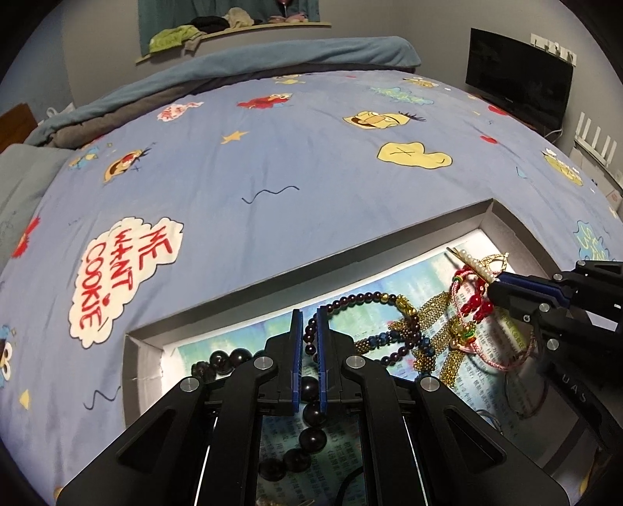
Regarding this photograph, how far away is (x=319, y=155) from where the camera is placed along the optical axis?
0.27 metres

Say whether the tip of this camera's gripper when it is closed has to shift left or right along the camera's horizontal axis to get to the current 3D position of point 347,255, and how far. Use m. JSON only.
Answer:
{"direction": "right", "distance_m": 0.021}

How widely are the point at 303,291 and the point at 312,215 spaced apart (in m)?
0.08

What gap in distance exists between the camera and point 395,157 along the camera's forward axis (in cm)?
26.1

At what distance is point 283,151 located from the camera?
0.29 m

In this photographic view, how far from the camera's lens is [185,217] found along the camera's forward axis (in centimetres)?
21.7

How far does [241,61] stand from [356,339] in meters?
0.98

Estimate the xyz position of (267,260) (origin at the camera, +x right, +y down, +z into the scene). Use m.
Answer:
(-0.033, 0.003, 0.178)

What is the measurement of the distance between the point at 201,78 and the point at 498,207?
0.96 m

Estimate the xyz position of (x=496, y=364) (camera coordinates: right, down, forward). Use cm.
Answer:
(11.8, 6.9, 10.8)

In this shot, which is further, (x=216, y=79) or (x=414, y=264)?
(x=216, y=79)

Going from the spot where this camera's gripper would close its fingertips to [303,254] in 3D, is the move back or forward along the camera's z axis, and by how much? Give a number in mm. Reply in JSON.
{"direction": "forward", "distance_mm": 49}

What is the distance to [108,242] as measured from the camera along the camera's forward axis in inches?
7.93

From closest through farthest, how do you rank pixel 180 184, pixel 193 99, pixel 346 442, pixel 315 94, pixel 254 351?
pixel 346 442
pixel 254 351
pixel 180 184
pixel 315 94
pixel 193 99

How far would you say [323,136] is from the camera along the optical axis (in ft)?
1.02

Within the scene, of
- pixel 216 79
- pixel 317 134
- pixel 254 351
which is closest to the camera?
pixel 254 351

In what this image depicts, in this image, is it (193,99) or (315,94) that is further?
(193,99)

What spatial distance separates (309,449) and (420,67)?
231.0 cm

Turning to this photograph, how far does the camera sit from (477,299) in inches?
5.42

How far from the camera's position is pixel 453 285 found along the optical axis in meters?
0.15

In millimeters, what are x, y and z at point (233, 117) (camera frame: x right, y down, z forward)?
(-158, -282, 409)

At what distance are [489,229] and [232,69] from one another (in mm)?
943

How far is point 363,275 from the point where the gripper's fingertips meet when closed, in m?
0.05

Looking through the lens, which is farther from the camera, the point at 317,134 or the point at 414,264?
the point at 317,134

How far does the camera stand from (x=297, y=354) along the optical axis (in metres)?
0.09

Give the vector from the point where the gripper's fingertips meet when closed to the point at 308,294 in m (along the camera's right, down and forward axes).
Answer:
(-0.001, -0.012, 0.017)

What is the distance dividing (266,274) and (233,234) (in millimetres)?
55
